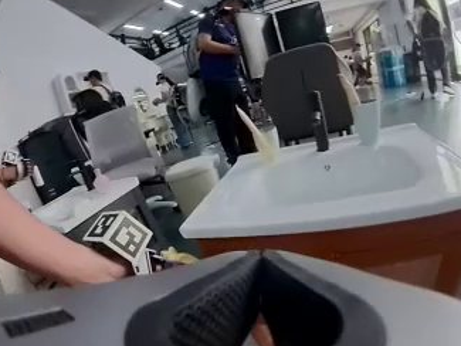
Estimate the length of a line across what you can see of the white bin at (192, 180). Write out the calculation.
True span: about 27.4 cm
Edges: (174, 194), (217, 171)
Span in the image = sqrt((217 - 174)^2 + (194 - 171)^2) = 49 px
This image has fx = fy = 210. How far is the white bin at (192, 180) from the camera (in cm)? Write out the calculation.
Distance from the camera = focal length * true span / span in the image = 210 * 27.4 / 49 = 117.4 cm
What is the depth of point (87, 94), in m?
1.46
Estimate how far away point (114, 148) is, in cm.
146.1
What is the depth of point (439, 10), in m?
3.06
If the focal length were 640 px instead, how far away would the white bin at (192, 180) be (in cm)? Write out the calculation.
Distance from the camera = focal length * true span / span in the image = 640 * 27.4 / 49 = 357.9 cm
